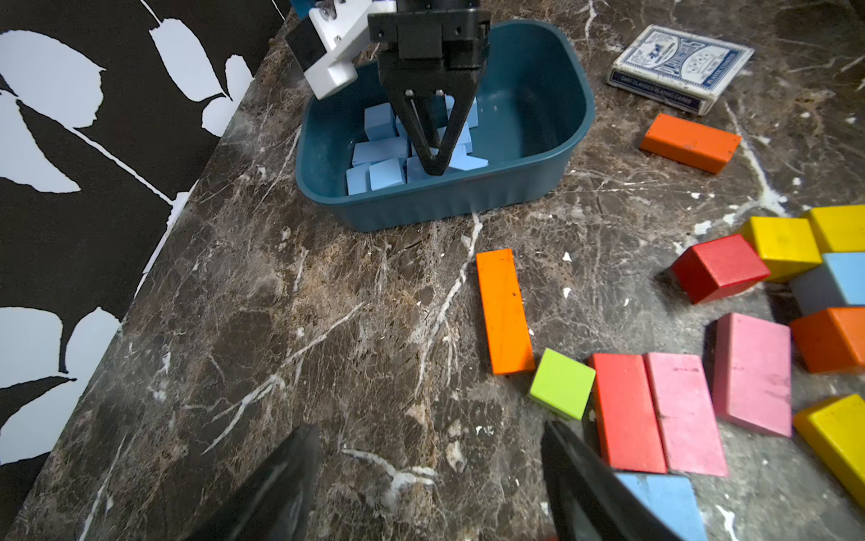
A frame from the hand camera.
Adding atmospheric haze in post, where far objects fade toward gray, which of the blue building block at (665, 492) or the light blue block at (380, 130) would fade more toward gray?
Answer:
The light blue block
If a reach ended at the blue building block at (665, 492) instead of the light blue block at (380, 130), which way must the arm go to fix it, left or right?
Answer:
Left
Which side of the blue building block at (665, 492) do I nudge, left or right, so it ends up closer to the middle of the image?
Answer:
Right
